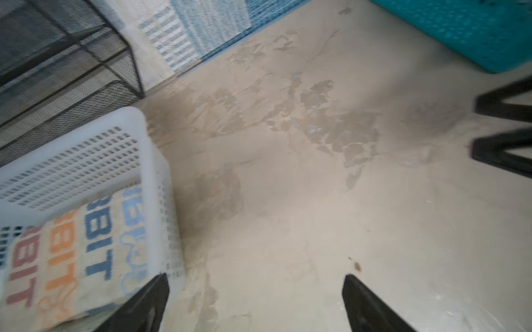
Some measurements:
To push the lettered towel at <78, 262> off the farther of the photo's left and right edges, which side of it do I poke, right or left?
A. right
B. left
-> B
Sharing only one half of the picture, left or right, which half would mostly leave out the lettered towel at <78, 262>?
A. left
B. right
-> B
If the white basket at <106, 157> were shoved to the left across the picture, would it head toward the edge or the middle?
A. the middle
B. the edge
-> B
